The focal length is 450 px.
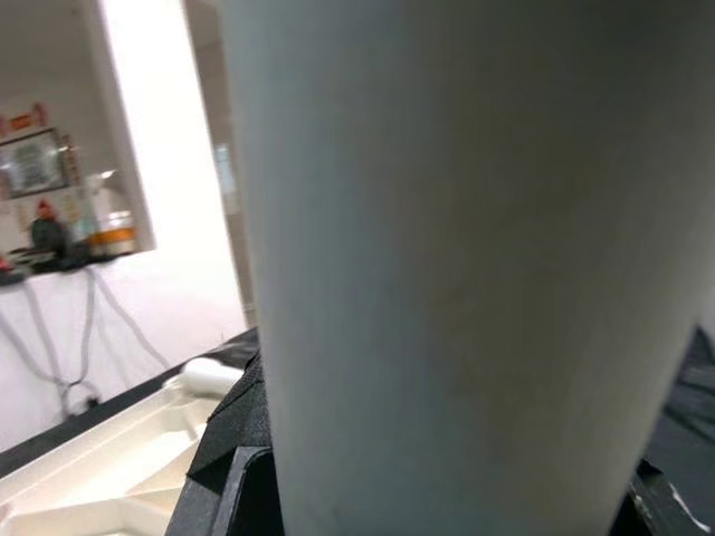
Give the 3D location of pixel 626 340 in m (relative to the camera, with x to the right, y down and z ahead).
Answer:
(0.028, 0.008, 0.047)

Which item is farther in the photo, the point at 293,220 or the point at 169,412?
the point at 169,412

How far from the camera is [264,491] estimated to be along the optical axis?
6.5cm

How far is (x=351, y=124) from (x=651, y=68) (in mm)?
26

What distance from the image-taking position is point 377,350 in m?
0.048

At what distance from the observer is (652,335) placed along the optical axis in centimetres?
4.8

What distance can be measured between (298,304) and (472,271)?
1.9cm

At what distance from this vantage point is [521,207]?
0.041 m

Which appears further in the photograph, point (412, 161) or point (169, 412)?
point (169, 412)

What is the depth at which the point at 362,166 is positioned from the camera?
0.042 metres

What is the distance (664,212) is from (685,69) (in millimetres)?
12

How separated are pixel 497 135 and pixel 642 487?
0.179 feet

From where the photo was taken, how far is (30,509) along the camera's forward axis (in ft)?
1.430

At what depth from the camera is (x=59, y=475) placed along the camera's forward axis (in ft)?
1.539

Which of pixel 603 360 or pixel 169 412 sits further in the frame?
pixel 169 412

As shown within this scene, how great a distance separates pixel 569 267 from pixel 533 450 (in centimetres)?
2.2

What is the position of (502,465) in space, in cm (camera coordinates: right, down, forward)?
(1.6, 2.3, 5.1)

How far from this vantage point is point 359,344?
1.91 inches

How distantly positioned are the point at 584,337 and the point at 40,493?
570 millimetres

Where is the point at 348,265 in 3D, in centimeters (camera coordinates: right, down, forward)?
(-0.1, 0.0, 4.6)

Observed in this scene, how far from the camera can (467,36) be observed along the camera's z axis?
3.7 centimetres
